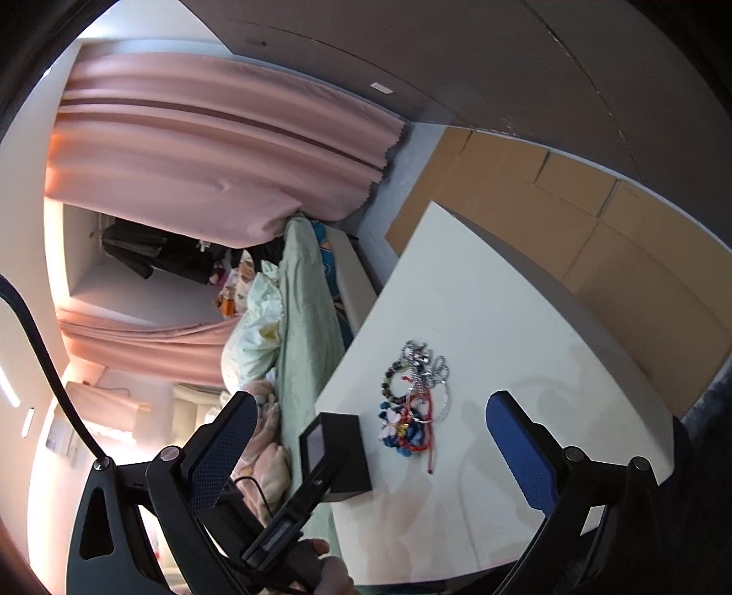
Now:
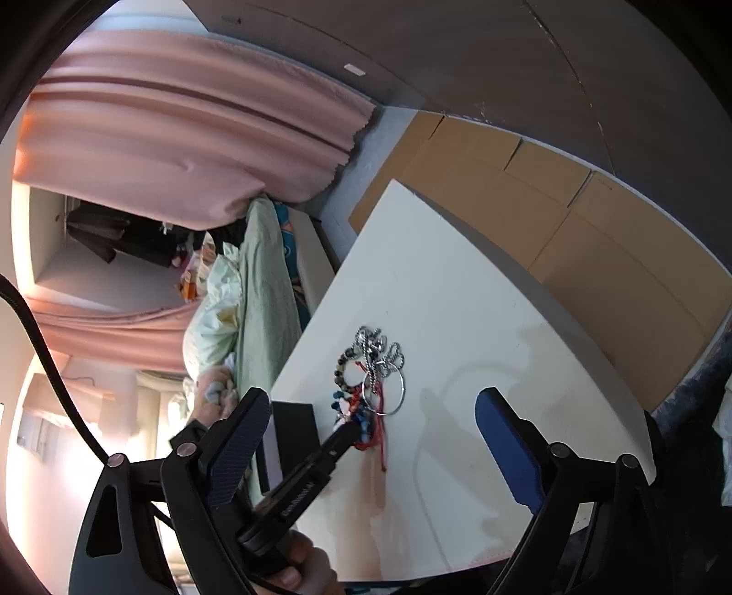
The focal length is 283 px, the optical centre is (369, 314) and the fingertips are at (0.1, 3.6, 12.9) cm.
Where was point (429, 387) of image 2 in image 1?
[471, 399]
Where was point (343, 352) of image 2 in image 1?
[391, 365]
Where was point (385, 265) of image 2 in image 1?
[429, 284]
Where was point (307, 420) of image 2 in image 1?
[352, 430]
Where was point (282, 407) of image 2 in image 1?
[329, 417]
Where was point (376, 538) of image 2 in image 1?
[411, 539]
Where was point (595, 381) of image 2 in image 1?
[625, 392]
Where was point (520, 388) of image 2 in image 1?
[553, 398]
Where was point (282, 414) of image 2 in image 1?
[329, 424]
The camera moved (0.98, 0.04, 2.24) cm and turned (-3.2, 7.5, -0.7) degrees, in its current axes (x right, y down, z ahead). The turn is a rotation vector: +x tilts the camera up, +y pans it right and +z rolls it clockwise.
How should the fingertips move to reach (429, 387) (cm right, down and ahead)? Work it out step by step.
Same point in image 1: (471, 399)
Lens distortion: too large to triangulate
Depth by eye: about 21.5 cm
Right of the camera: about 4.7 cm
Down from the camera: about 5.8 cm
From the fingertips = (right, down, depth) - fingertips = (4.7, 5.8, 21.5) - (0.1, 3.6, 12.9) = (4.6, 2.2, 8.6) cm
Would closing now pinch that exact spot? no
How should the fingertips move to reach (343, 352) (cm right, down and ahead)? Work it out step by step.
Same point in image 1: (391, 365)
Lens distortion: small
Without the rotation = (391, 365) rotated by (3.2, -7.5, 0.7) degrees = (353, 349)
Shift in x = 353 - 343 = 10 px
Pixels from centre = 353 - 369 = -16 px
Depth = (focal length * move right - pixels from centre * move ahead) / shift = (283 * 0.98 - (-16) * 2.24) / 10 = (277.34 - (-35.84)) / 10 = 313.18 / 10 = 31.3 cm
Right of the camera = (x - centre x) * depth / focal length = (343 - 369) * 31.3 / 283 = -2.9 cm
Down from the camera = (y - centre y) * depth / focal length = (352 - 314) * 31.3 / 283 = 4.2 cm
From the fingertips = (right, down, depth) - fingertips = (-2.9, 4.2, 31.3) - (0.1, 3.6, 12.9) = (-3.0, 0.6, 18.4) cm
Would closing now pinch that exact spot? no
